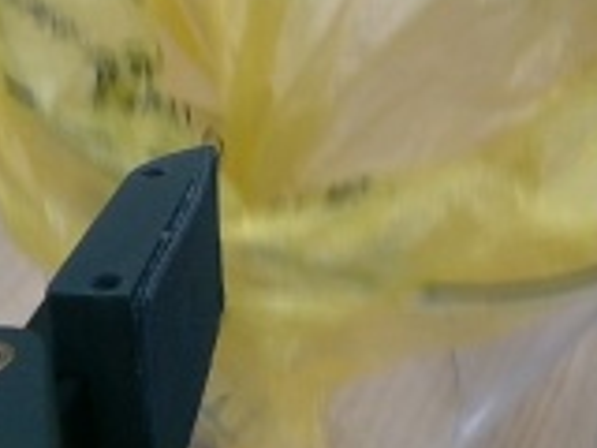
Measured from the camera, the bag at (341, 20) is 0.204 m away.
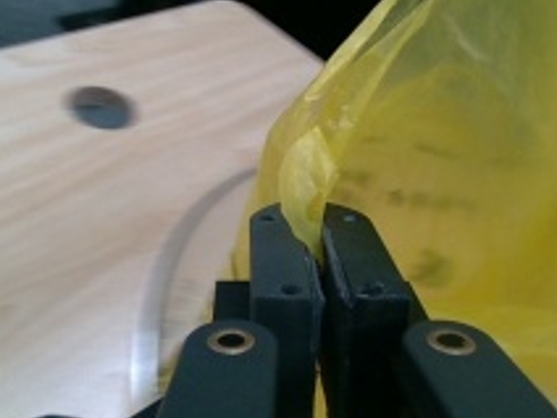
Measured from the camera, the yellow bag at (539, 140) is 0.166 m away.
